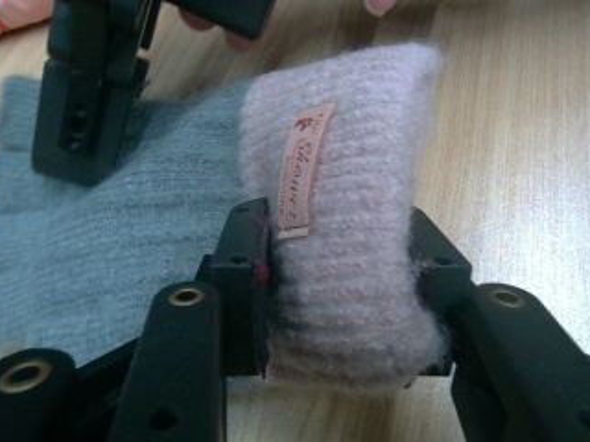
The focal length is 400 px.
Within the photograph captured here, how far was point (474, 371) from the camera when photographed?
0.068 meters

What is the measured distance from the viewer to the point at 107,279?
11.2 centimetres

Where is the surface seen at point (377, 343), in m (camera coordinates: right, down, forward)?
(0.015, 0.023, 0.075)

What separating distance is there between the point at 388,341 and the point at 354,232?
2.2 cm

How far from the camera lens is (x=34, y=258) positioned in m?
0.125

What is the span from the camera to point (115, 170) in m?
0.137

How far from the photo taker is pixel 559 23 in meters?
0.151

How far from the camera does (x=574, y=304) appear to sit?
107 mm

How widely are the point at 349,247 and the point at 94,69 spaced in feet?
0.270

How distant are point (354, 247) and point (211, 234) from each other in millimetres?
50

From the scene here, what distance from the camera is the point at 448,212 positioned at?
0.125 meters

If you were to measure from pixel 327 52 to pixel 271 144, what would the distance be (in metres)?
0.082

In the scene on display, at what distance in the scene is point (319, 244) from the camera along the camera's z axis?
3.31 inches

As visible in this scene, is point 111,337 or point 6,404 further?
point 111,337

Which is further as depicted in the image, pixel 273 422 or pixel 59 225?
pixel 59 225

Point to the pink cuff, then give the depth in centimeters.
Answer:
(338, 185), 8.5 centimeters

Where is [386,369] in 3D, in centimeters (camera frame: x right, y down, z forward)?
(1.7, 2.8, 7.6)

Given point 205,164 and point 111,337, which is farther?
point 205,164
